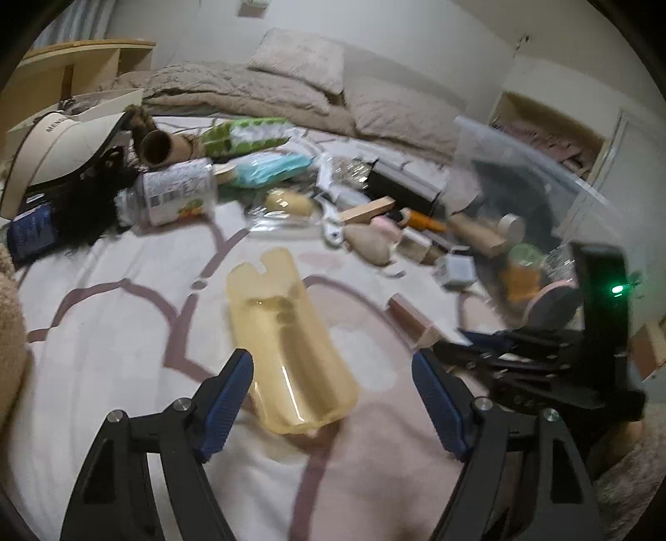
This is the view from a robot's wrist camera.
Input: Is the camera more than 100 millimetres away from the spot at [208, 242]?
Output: yes
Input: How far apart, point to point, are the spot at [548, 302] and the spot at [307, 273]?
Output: 300 millimetres
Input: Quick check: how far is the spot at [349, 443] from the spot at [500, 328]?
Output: 241 millimetres
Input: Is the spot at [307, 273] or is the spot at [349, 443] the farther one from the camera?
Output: the spot at [307, 273]
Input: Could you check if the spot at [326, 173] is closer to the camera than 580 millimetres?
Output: yes
